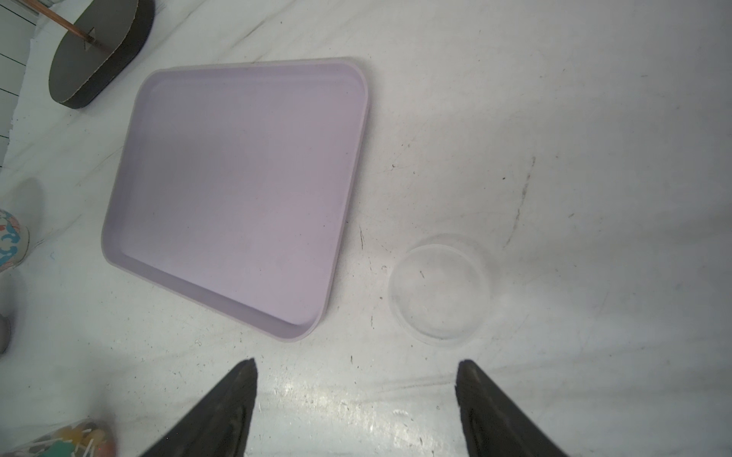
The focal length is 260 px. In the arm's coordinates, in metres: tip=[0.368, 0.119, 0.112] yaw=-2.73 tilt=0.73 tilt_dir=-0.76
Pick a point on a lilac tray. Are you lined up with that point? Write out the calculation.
Lilac tray: at (225, 221)
Going straight down, the gripper lands at: (401, 329)
Error right in the picture ~ -0.172 m
Error up in the picture ~ 0.087 m
Picture right, in the arm's axes = (cos(yaw), sin(yaw)) = (cos(-2.73), sin(-2.73)) = (-0.916, -0.400)
Picture up, in the arm's axes = (-sin(yaw), cos(yaw)) = (0.400, -0.916)
Move = error right * picture right + error up * picture up = -0.172 * (-0.916, -0.400) + 0.087 * (0.400, -0.916) = (0.192, -0.011) m
Goal = tip + move = (0.368, 0.119) + (0.192, -0.011) = (0.560, 0.108) m
Distance to move = sqrt(0.192**2 + (-0.011)**2) = 0.192 m
Lined up (within 0.02 m)? 0.192 >= 0.02, so no
